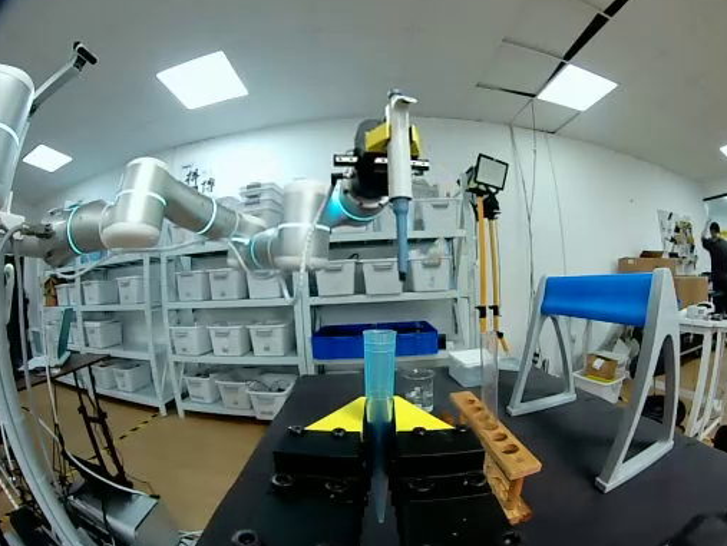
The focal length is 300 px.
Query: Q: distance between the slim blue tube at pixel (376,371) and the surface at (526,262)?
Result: about 2.90 metres
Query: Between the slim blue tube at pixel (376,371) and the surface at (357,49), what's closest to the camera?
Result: the slim blue tube at pixel (376,371)
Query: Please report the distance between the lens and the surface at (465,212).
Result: about 2.06 metres
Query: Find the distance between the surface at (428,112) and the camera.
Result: about 2.56 metres
